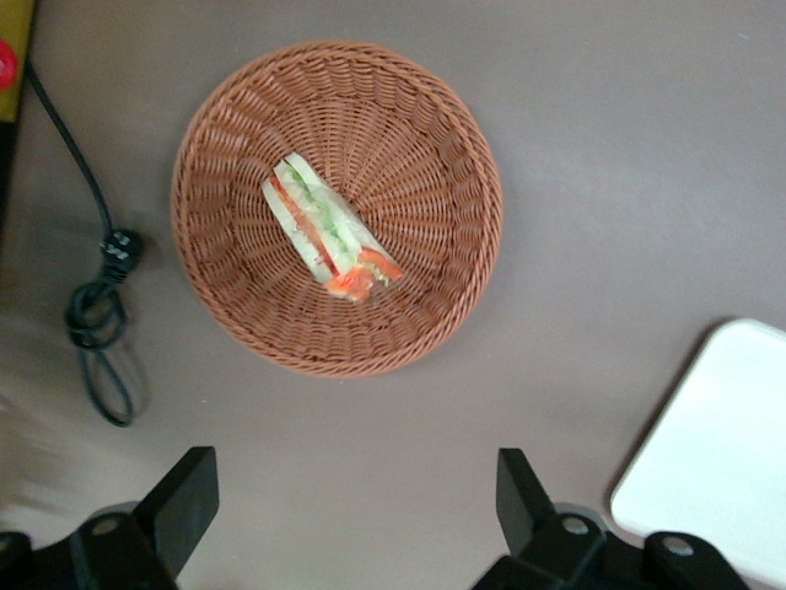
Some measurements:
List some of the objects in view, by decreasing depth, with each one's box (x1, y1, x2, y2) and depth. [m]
white tray: [610, 320, 786, 588], 0.521 m
brown wicker basket: [172, 42, 502, 376], 0.434 m
sandwich: [262, 152, 404, 301], 0.367 m

